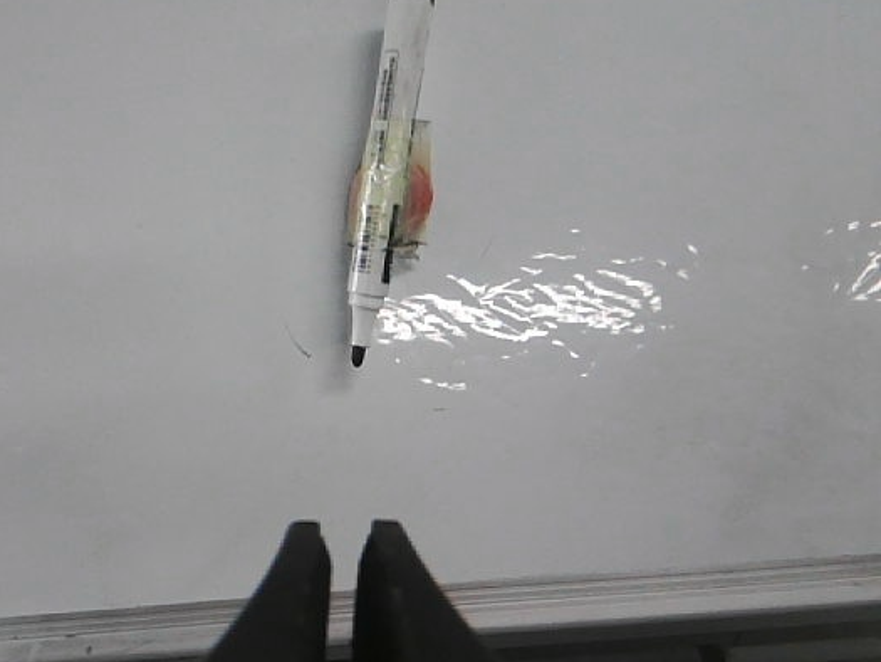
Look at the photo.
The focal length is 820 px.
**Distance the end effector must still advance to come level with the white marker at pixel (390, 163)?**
In the pointing direction, the distance still to close between the jaws and the white marker at pixel (390, 163) is 188 mm.

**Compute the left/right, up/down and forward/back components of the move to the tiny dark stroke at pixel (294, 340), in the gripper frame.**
Measured from the fingertips in the gripper frame, the tiny dark stroke at pixel (294, 340) lies 16 mm to the left, 34 mm down and 191 mm forward.

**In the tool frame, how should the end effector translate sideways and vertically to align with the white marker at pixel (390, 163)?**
Aligning the claw with the white marker at pixel (390, 163) in gripper coordinates takes 18 mm to the right and 31 mm up.

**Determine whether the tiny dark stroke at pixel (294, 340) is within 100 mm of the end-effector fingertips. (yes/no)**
no

